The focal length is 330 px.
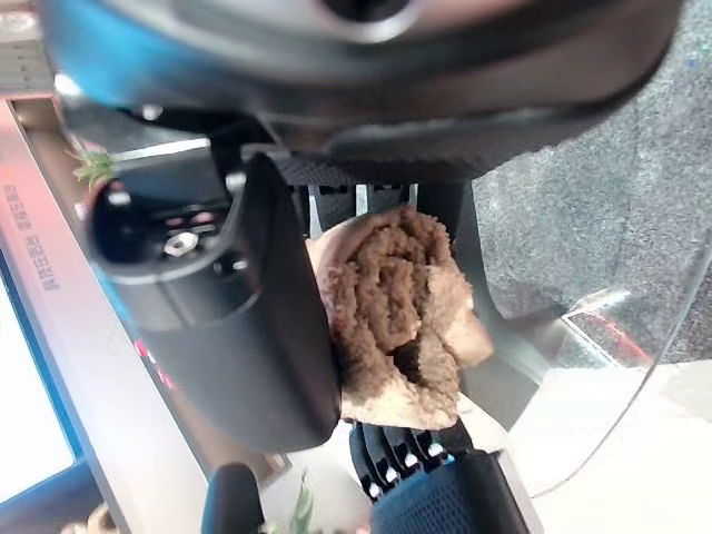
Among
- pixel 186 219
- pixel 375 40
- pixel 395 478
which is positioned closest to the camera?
pixel 375 40

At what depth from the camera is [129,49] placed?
44mm

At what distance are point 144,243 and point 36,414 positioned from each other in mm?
1804

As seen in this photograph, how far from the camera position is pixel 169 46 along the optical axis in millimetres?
43

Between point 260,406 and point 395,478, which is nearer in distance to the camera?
point 260,406

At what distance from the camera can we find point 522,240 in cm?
68.1

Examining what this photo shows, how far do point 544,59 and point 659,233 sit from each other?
658 mm

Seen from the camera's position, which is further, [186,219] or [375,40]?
[186,219]

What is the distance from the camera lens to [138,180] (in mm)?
59

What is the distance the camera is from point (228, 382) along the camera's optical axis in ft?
0.25

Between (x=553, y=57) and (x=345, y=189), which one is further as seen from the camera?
(x=345, y=189)

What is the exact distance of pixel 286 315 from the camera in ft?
0.24

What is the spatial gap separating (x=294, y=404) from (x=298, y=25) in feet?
0.26

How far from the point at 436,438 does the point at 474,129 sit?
15.7 cm

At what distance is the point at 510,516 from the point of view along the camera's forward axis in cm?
14.6

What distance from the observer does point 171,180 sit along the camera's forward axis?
6.0 cm

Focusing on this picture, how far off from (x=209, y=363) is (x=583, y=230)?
27.17 inches

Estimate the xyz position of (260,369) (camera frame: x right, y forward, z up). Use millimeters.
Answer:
(-21, 77, -21)

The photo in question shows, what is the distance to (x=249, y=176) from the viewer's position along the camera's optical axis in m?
0.06

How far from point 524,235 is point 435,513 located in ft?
2.09

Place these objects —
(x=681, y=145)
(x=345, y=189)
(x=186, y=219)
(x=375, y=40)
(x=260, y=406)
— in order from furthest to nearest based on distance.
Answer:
(x=681, y=145)
(x=345, y=189)
(x=260, y=406)
(x=186, y=219)
(x=375, y=40)

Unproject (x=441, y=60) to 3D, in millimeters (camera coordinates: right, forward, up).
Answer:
(11, 45, 29)

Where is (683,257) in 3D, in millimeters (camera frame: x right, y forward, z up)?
(503, 509, 31)
